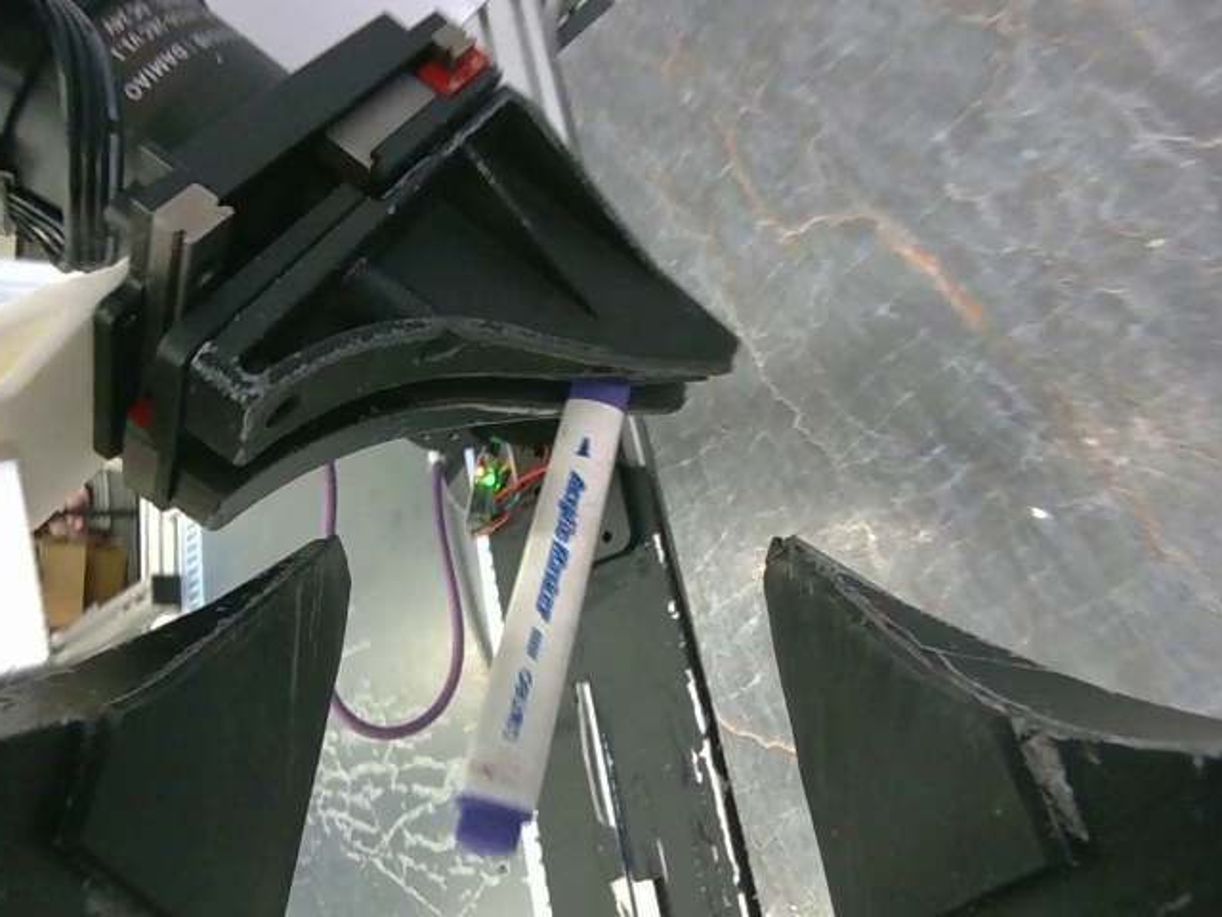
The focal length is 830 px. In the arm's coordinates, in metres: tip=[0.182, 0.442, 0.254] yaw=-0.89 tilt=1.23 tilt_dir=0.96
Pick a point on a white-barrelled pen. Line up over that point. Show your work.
White-barrelled pen: pixel (543, 631)
Spot straight below the gripper: (933, 616)
Error right in the image ≈ -0.006 m
Error up in the image ≈ -0.013 m
Image right, in the arm's axes = (cos(yaw), sin(yaw)) = (cos(-0.89), sin(-0.89)) = (0.629, -0.777)
Image up, in the arm's axes = (-sin(yaw), cos(yaw)) = (0.777, 0.629)
Move = error right × image right + error up × image up = -0.006 × (0.629, -0.777) + (-0.013) × (0.777, 0.629) = (-0.014, -0.004) m
Target = tip + move = (0.182, 0.442) + (-0.014, -0.004) = (0.168, 0.438) m
Length of the move = √((-0.014)² + (-0.004)²) = 0.015 m
Lined up before the move (within 0.02 m)? 0.015 < 0.02, so yes
